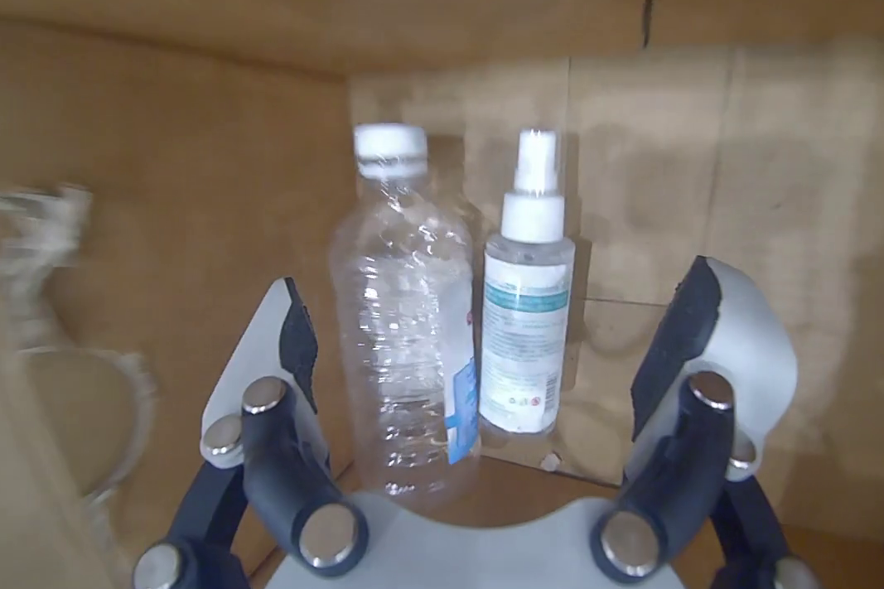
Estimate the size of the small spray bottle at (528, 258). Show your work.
True size ≈ 13.4 cm
Opposite edges: (511, 433), (542, 131)
Size in the image = √((542 - 511)² + (433 - 131)²) = 304 px
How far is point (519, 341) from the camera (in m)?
0.167
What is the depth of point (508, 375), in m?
0.174
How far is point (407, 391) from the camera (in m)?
0.185
